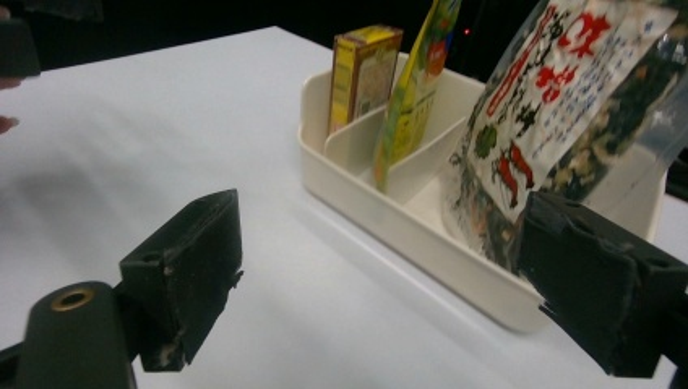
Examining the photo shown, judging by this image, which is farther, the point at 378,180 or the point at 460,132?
the point at 460,132

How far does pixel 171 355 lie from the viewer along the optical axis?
6.5cm

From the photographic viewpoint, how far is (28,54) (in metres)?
0.145

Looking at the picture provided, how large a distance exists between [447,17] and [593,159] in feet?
0.416

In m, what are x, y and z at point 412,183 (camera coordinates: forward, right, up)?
(0.293, 0.058, 0.008)

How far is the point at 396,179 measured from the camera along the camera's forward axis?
26.2 centimetres

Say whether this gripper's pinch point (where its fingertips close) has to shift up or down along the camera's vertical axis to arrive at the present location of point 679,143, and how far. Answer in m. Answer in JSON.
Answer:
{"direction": "up", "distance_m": 0.027}

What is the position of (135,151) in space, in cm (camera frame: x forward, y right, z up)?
(32.1, -19.0, 3.9)

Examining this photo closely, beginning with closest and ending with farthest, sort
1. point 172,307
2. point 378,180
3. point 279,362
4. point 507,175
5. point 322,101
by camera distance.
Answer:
point 172,307
point 279,362
point 507,175
point 378,180
point 322,101

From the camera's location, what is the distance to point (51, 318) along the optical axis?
5.3 cm

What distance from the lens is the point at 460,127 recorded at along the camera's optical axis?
0.303 meters

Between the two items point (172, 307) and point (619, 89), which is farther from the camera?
point (619, 89)

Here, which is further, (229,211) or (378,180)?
(378,180)

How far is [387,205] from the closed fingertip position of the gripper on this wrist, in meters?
0.127

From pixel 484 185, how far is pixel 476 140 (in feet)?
0.149

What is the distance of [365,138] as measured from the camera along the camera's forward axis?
0.305 metres

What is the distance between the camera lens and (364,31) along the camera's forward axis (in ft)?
0.863

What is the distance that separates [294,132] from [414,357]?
0.255 m

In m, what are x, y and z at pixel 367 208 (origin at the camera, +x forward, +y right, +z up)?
(0.257, 0.018, -0.010)

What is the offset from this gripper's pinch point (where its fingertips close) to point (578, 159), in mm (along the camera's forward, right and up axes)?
(62, 108, 24)

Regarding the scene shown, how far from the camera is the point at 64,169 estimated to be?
0.960ft

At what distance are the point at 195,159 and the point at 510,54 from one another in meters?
0.277

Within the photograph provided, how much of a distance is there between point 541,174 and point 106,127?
14.84 inches

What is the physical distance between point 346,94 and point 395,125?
2.46 inches

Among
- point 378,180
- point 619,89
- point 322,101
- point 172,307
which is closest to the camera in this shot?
point 172,307

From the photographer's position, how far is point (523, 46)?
9.60 inches

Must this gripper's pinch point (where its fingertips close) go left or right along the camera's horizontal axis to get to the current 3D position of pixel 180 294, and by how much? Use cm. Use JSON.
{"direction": "left", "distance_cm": 3.9}
